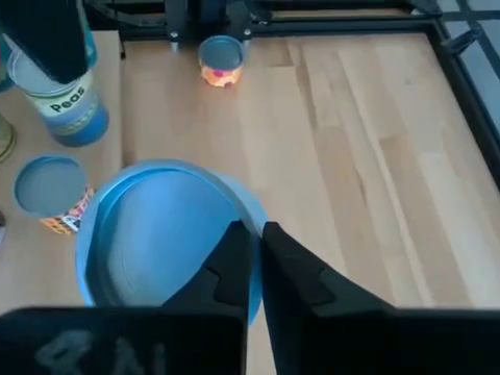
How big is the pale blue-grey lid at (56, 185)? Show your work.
True size ≈ 6.5 cm
Opposite edges: (14, 185), (85, 185)
Size in the image = 85 - 14 = 71 px
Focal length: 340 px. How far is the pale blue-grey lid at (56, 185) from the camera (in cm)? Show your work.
Depth = focal length × true size / size in the image = 340 × 6.5 / 71 = 31.1 cm
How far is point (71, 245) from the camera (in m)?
0.339
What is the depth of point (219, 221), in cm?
11.3
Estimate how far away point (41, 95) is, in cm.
29.2
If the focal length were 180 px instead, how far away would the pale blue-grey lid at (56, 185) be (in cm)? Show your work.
Depth = focal length × true size / size in the image = 180 × 6.5 / 71 = 16.5 cm
